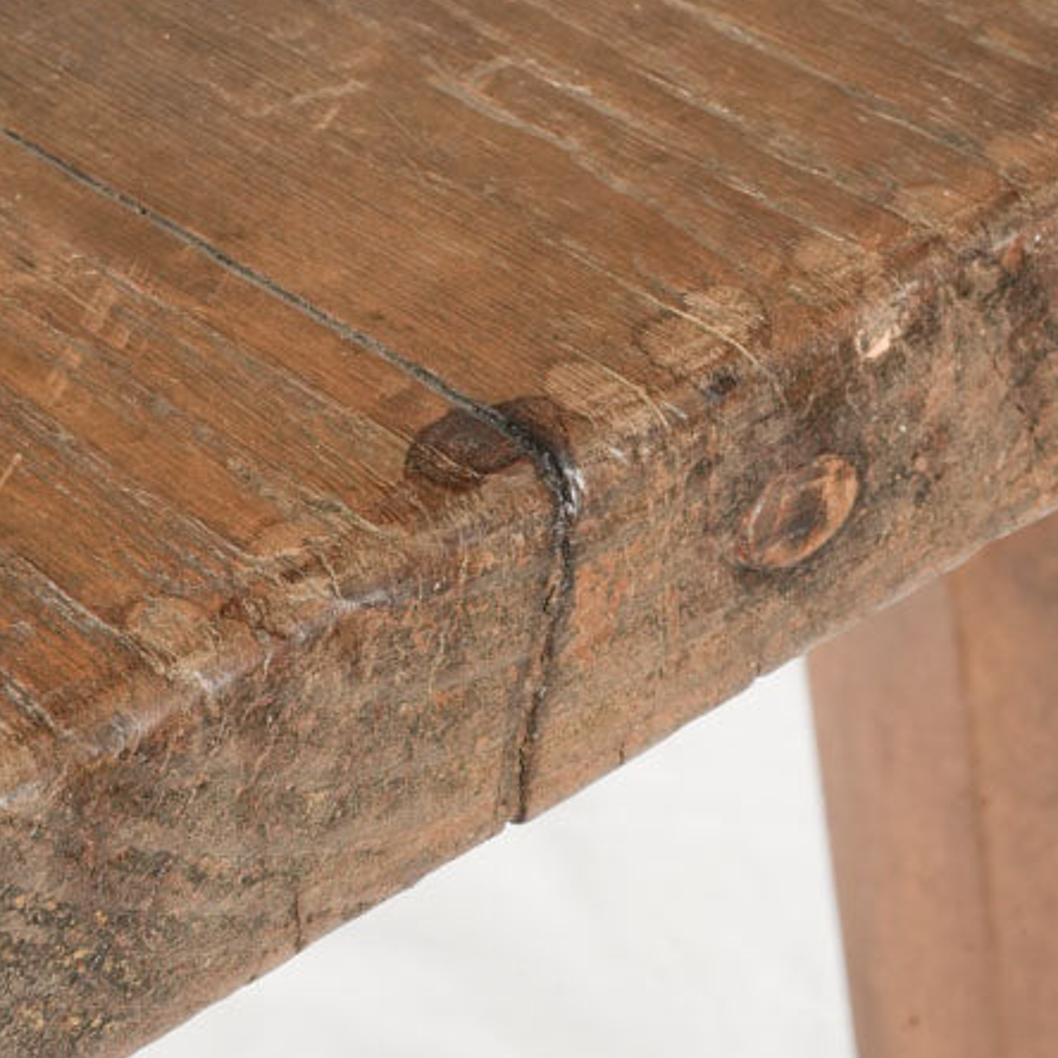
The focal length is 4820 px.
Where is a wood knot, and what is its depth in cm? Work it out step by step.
Pixel: (477, 442)
Opposite edges: (403, 470), (556, 413)
Span in pixels = sqrt((556 - 403)^2 + (470 - 413)^2) = 163 px
Physical span ≈ 2.5 cm
Distance from the camera = focal length * physical span / span in pixels = 4820 * 2.5 / 163 = 73.9 cm
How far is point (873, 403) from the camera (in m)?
0.782
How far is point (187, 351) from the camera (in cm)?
76.0
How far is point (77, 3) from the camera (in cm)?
83.5
